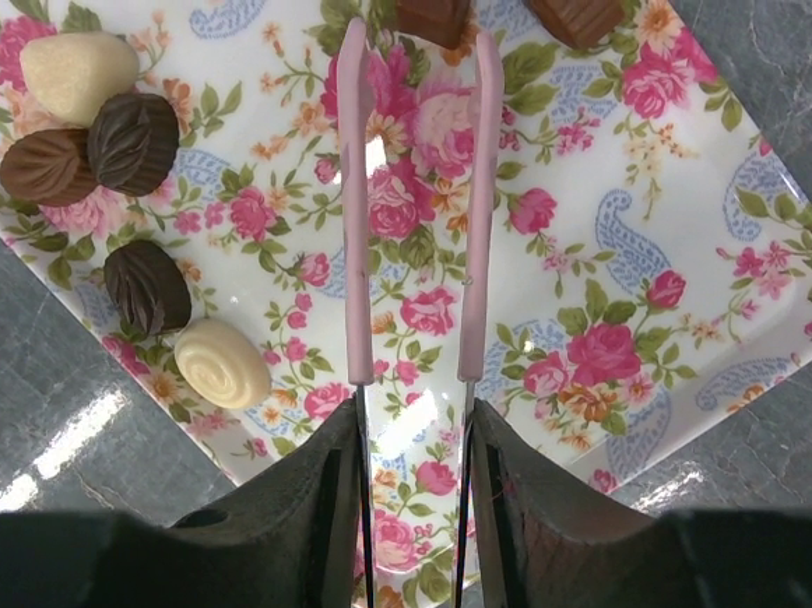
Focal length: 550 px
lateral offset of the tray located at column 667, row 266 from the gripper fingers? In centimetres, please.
8.6 centimetres right.

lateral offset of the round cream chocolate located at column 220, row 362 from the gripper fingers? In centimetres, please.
7.1 centimetres left.

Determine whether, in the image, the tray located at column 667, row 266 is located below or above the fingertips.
Above.

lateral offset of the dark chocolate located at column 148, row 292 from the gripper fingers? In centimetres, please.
9.4 centimetres left.

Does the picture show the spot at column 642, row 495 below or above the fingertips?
Below.

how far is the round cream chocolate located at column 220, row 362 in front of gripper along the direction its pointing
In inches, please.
1.6 inches.

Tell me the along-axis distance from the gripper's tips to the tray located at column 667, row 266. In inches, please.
2.3 inches.

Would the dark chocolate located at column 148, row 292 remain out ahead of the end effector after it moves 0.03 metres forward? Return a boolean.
True

